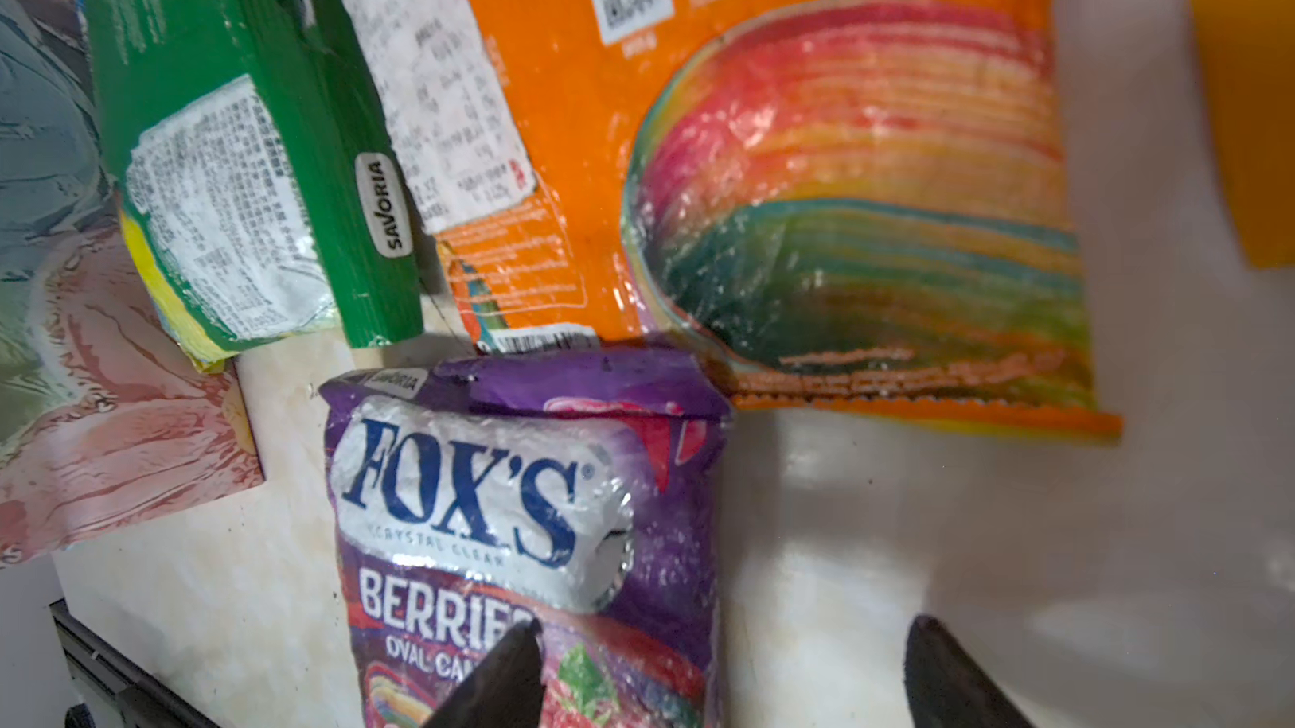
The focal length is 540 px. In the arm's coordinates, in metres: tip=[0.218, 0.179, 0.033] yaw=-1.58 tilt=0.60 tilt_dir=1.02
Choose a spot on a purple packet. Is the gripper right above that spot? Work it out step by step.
Purple packet: pixel (521, 476)
Where the gripper would land: (770, 577)
Gap right in the image ≈ -0.040 m
Gap up in the image ≈ 0.024 m
Image right, in the arm's axes = (cos(yaw), sin(yaw)) = (cos(-1.58), sin(-1.58)) = (-0.009, -1.000)
Image up, in the arm's axes = (-sin(yaw), cos(yaw)) = (1.000, -0.009)
Move = gap right * image right + gap up * image up = -0.040 * (-0.009, -1.000) + 0.024 * (1.000, -0.009) = (0.024, 0.040) m
New position = tip + move = (0.218, 0.179) + (0.024, 0.040) = (0.242, 0.219) m
Distance to move = sqrt(0.024^2 + 0.040^2) = 0.047 m
Lined up (within 0.02 m)? 0.047 >= 0.02, so no
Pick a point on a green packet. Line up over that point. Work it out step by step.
Green packet: pixel (245, 144)
Where the gripper would land: (770, 577)
Gap right in the image ≈ -0.120 m
Gap up in the image ≈ 0.088 m
Image right, in the arm's axes = (cos(yaw), sin(yaw)) = (cos(-1.58), sin(-1.58)) = (-0.009, -1.000)
Image up, in the arm's axes = (-sin(yaw), cos(yaw)) = (1.000, -0.009)
Move = gap right * image right + gap up * image up = -0.120 * (-0.009, -1.000) + 0.088 * (1.000, -0.009) = (0.089, 0.119) m
New position = tip + move = (0.218, 0.179) + (0.089, 0.119) = (0.307, 0.298) m
Distance to move = sqrt(0.089^2 + 0.119^2) = 0.149 m
Lined up already (within 0.02 m)? 0.149 >= 0.02, so no
